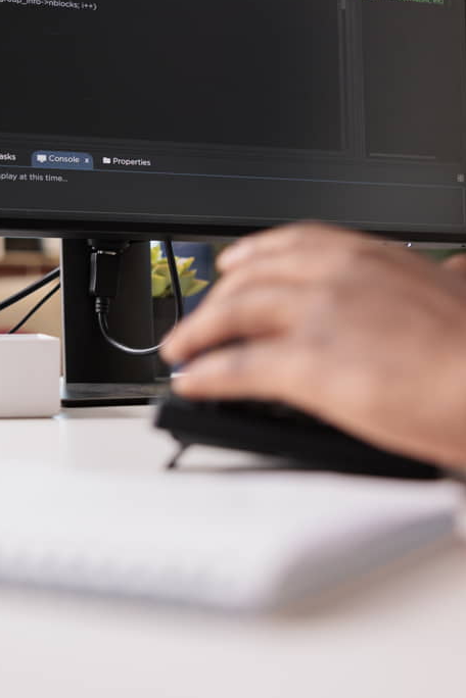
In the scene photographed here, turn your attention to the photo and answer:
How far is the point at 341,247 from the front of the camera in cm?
47

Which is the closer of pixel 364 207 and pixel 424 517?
pixel 424 517

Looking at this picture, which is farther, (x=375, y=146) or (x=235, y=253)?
(x=375, y=146)

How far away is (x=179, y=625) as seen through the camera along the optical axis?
0.29m

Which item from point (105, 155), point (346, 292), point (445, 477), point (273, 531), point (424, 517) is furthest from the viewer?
point (105, 155)

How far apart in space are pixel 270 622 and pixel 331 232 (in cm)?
24

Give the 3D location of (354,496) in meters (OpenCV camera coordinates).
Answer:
(0.04, 0.05, 0.38)

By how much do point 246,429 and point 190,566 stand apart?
0.64ft

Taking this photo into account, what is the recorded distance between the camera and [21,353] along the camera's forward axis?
2.65 ft

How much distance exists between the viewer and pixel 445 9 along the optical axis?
3.29ft

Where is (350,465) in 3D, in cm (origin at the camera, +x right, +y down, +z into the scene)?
(5, 5, 50)

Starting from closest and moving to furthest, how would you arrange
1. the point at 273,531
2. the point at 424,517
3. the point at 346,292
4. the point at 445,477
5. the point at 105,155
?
the point at 273,531
the point at 424,517
the point at 346,292
the point at 445,477
the point at 105,155

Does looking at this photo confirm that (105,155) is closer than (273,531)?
No

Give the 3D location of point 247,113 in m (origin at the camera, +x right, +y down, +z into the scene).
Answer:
(0.01, -0.18, 0.93)

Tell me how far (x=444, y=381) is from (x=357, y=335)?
36mm

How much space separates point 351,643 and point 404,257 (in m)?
0.23

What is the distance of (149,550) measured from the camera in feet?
0.99

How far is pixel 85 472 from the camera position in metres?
0.46

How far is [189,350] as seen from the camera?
0.49 meters

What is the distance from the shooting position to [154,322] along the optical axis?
1.01 m

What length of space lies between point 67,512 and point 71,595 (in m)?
0.04

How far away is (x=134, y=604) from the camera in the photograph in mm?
310

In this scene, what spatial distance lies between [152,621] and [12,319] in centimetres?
153
